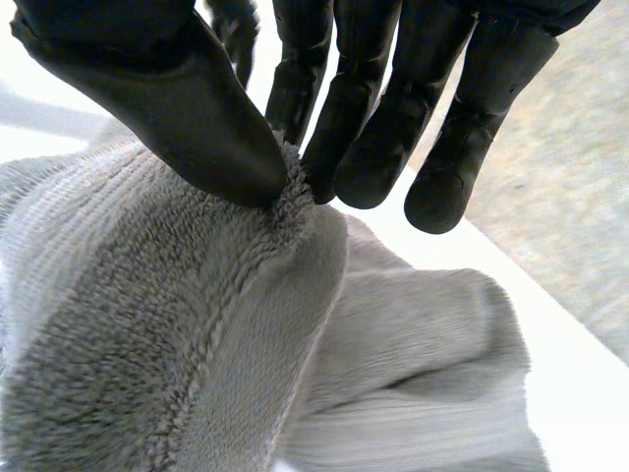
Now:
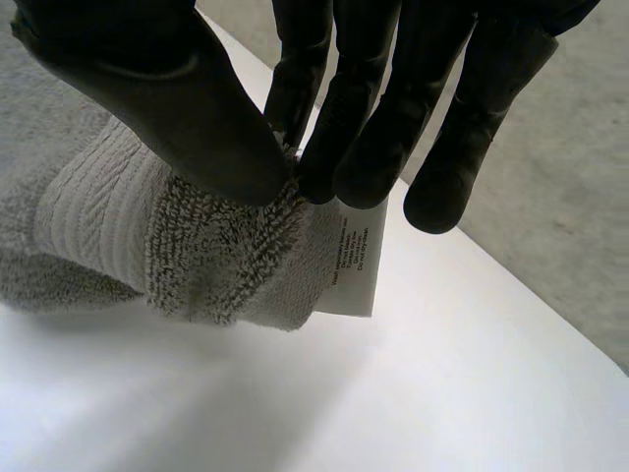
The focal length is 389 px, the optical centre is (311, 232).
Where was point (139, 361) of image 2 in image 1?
out of view
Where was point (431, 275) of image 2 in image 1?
out of view
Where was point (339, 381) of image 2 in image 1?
out of view
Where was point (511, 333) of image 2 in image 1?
out of view
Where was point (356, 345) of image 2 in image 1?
out of view
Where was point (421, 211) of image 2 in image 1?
on the gripper
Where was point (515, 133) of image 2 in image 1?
out of view
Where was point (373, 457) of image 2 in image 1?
out of view
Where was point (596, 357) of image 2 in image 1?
out of view
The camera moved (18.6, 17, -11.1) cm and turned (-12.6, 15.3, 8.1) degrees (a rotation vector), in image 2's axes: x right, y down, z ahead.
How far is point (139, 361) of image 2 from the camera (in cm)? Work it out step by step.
In image 1: out of view, so can't triangulate
Depth ≈ 21.8 cm
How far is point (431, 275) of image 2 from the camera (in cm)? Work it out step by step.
In image 1: out of view, so can't triangulate
Depth ≈ 48.7 cm
